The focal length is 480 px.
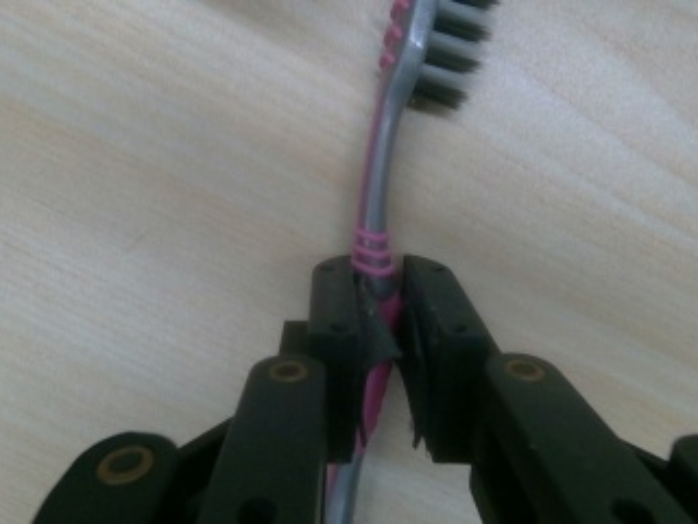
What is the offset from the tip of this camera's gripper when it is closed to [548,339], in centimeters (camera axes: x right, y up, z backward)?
(4.3, -1.2, -0.3)

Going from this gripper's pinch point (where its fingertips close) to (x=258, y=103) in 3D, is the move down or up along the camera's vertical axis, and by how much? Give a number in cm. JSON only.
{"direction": "up", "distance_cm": 4.2}

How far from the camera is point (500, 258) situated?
0.365 feet

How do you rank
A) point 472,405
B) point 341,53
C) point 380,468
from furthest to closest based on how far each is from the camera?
point 380,468, point 341,53, point 472,405

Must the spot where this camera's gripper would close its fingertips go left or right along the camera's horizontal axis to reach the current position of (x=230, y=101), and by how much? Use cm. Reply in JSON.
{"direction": "left", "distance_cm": 3.2}

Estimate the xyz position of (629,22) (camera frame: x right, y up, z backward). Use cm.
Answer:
(5.7, 4.9, -9.8)

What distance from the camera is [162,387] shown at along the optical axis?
124 millimetres

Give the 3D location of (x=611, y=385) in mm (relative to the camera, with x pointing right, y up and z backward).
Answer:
(64, -30, -117)

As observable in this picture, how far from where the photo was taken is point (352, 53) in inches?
4.02

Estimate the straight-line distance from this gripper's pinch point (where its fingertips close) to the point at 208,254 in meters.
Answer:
0.040

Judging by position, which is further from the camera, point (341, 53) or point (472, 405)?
point (341, 53)

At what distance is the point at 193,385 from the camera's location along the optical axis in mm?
123

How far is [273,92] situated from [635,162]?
8.1cm

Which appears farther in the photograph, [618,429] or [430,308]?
[618,429]

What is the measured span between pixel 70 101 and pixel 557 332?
4.99 inches

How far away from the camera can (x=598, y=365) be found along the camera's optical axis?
11.6 cm

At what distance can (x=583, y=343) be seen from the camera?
0.377 feet

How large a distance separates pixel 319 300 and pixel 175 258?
0.052m

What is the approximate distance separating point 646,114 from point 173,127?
0.104 metres

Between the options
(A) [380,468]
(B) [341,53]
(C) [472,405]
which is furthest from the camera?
(A) [380,468]

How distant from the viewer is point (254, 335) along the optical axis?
0.119 metres

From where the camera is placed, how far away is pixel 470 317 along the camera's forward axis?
0.248 feet

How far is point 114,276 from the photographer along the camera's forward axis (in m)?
0.117

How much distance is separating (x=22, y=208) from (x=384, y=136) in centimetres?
9.1

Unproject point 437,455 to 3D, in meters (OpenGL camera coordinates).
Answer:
(0.014, -0.031, -0.077)

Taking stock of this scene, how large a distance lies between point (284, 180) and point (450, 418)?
63 millimetres

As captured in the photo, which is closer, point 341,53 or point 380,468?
point 341,53
